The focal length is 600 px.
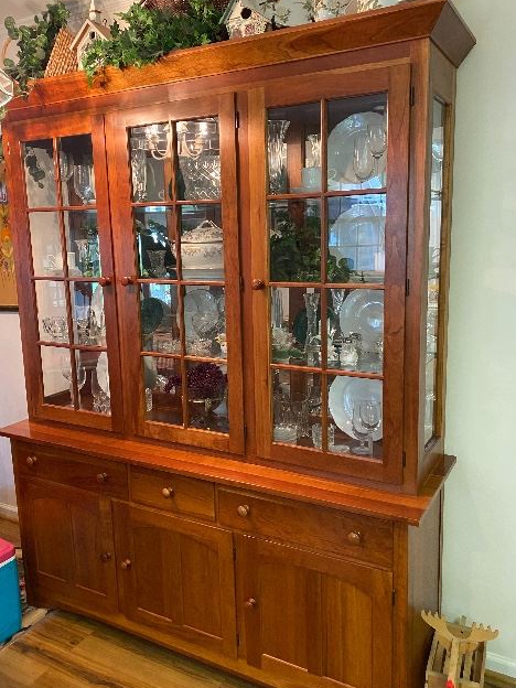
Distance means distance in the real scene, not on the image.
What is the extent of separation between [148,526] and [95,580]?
15.9 inches

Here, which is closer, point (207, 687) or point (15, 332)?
point (207, 687)

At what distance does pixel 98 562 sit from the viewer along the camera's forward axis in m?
2.29

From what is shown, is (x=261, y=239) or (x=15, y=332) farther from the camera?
(x=15, y=332)

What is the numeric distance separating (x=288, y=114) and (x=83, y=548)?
175 centimetres

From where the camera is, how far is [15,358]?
3.02 m

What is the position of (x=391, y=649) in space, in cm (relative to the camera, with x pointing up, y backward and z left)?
(-89, -175, -39)

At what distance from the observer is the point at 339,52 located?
159cm

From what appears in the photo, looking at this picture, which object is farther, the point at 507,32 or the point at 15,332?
the point at 15,332

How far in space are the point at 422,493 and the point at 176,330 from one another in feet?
3.12

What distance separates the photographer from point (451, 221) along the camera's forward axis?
6.27 feet

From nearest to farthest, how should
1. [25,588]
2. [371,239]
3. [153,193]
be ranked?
[371,239] < [153,193] < [25,588]

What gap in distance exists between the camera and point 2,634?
7.68 feet

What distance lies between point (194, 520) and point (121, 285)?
85 cm

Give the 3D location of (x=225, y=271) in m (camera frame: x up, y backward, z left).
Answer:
(0.23, -1.87, 0.10)

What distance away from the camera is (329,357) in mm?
1796

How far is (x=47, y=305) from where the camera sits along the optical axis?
234cm

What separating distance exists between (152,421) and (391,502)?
35.3 inches

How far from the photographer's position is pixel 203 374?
202cm

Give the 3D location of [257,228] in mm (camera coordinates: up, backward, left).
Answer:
(349, -1798, 2)

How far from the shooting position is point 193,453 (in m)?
2.06

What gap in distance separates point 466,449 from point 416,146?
1037 mm

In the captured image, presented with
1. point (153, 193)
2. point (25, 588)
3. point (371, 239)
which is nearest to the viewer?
point (371, 239)
